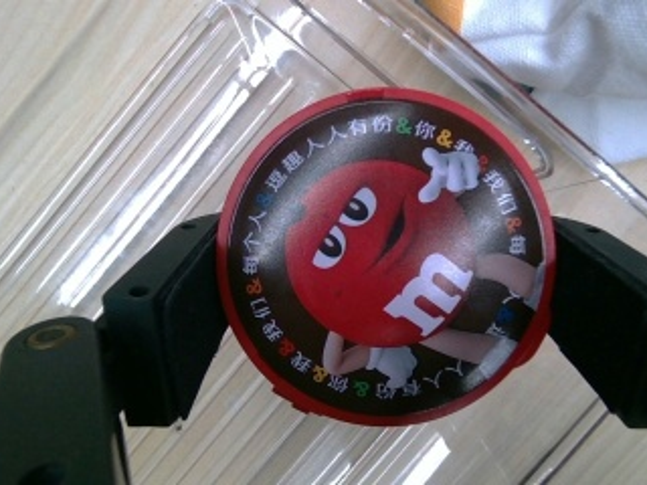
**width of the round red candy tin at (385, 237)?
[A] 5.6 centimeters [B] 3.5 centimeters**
A

